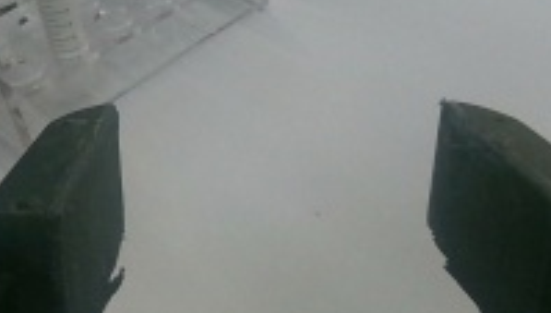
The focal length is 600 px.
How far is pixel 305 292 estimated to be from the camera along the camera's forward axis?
7.99 inches

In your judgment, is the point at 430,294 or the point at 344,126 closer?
the point at 430,294

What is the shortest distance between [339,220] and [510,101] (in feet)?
0.342

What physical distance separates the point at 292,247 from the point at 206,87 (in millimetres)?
97

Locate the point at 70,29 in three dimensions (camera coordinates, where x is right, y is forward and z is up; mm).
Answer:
(-82, 237, 51)

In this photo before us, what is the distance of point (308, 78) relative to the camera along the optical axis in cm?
28.2

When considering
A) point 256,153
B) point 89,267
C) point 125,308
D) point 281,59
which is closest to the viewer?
point 89,267

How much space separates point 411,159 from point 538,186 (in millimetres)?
169

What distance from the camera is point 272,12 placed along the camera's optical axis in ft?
1.056

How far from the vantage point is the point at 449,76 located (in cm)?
28.5

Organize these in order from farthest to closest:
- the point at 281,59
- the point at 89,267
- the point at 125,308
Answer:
the point at 281,59
the point at 125,308
the point at 89,267

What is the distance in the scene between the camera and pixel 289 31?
310 mm

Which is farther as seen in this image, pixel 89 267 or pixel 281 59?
pixel 281 59

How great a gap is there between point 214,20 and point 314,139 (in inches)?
3.75

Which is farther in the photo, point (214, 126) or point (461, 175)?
point (214, 126)

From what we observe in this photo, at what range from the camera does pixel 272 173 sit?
241 millimetres

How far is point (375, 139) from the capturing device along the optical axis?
255 mm

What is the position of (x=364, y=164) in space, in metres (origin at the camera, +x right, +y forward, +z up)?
(0.035, 0.245, -0.003)

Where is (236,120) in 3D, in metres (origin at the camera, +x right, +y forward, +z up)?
(-0.017, 0.263, 0.016)

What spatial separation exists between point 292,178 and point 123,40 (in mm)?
97

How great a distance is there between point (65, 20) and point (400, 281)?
0.160 meters

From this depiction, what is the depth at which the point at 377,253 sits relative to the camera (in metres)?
0.215

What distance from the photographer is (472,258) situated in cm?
9.4
